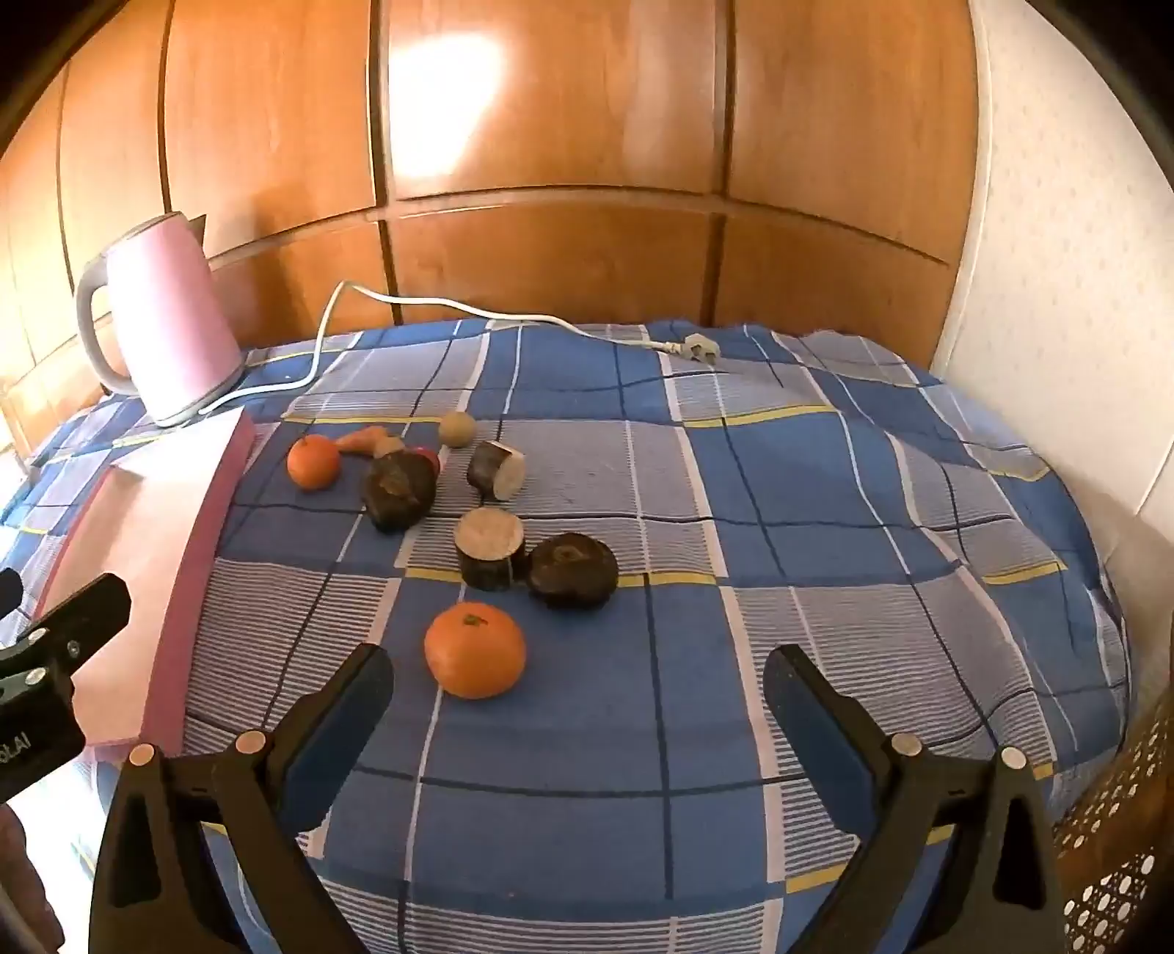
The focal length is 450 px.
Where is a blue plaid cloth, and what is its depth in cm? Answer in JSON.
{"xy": [808, 492], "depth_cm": 27.8}
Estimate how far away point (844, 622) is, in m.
0.199
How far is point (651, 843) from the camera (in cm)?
12.6
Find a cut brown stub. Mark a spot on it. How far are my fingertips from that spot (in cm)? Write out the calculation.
Where the fingertips would meet: pixel (581, 636), depth ~ 12.9 cm
Cut brown stub: pixel (491, 538), depth ~ 21.1 cm
Ahead = object depth - fingertip depth = 21.1 - 12.9 = 8.2 cm
Right of the fingertips ~ -4.2 cm
Down from the fingertips ~ -2.4 cm
Total distance = sqrt(ahead**2 + right**2 + down**2) = sqrt(8.2**2 + (-4.2)**2 + (-2.4)**2) = 9.5 cm
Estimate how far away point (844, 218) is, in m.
0.389
